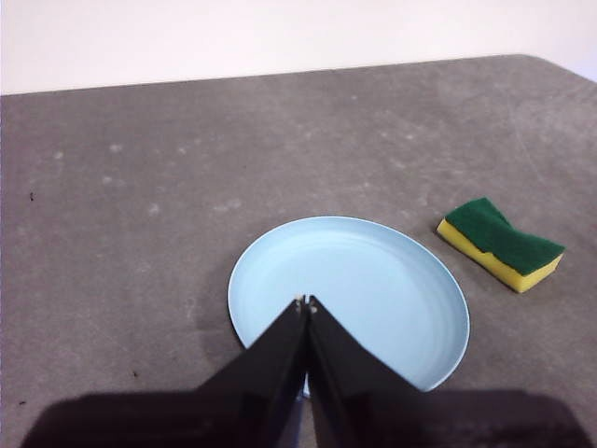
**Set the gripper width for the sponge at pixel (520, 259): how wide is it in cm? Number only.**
5.1

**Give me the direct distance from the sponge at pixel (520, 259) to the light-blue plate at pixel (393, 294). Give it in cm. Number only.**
13.2

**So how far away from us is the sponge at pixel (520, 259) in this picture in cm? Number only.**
41.3

